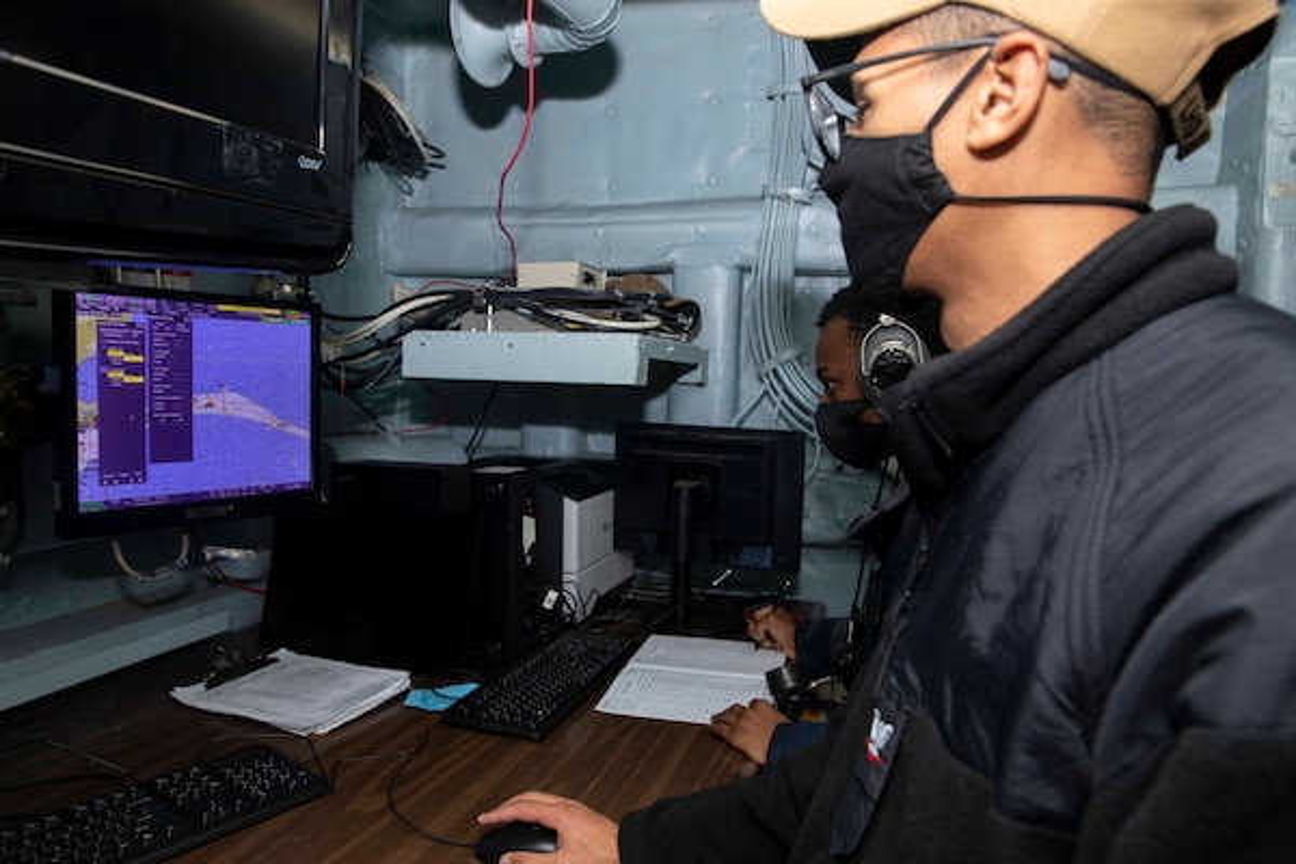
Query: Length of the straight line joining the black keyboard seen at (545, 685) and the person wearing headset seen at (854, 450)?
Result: about 2.2 ft
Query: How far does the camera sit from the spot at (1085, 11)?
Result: about 2.5 ft
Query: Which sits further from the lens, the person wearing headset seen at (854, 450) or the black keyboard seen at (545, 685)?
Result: the person wearing headset
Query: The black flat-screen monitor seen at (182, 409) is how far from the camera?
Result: about 4.2 ft
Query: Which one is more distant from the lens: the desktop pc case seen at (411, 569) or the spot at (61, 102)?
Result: the desktop pc case seen at (411, 569)
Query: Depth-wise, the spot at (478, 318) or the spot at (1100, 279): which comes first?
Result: the spot at (1100, 279)
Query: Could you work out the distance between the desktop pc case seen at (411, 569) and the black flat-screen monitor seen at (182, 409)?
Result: about 1.3 ft
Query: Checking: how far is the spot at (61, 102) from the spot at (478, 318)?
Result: about 2.4 ft
